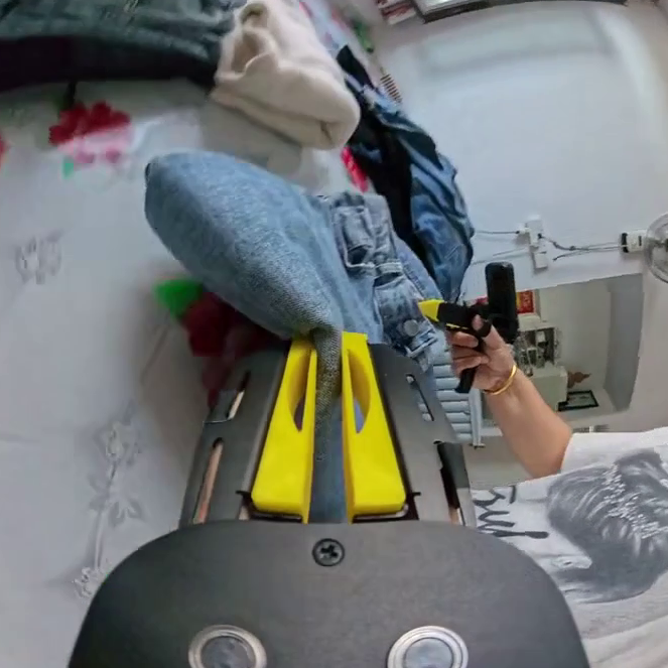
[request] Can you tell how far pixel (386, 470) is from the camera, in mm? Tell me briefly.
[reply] Pixel (386, 470) is at a depth of 69 mm.
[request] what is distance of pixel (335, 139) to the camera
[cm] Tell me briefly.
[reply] Pixel (335, 139) is at a depth of 39.8 cm.
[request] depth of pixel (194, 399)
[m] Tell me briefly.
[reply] Looking through the camera, pixel (194, 399) is about 0.224 m away.
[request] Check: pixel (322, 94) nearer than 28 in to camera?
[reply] Yes
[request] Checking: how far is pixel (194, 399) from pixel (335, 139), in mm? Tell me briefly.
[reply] The real-world distance between pixel (194, 399) and pixel (335, 139) is approximately 427 mm.
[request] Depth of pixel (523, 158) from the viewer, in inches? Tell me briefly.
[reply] The distance between the lens and pixel (523, 158) is 46.7 in.
